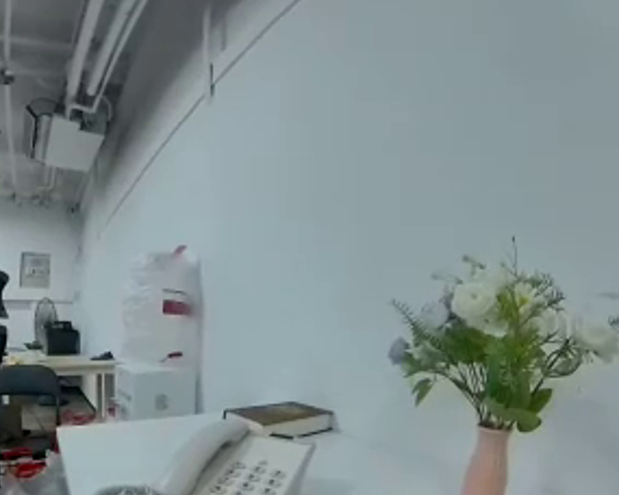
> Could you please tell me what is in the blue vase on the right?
The vase is pink; it holds flowers.
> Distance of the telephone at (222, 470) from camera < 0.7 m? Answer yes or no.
Yes.
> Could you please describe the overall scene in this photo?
The photo shows an indoor workspace with pale walls, with a telephone, a book and a vase of flowers in the foreground. In the background on the left there are a desk, a dark chair, a fan and some stacked white packages. Pipes and a boxy unit can be seen near the ceiling.
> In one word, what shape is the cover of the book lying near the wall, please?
Rectangular
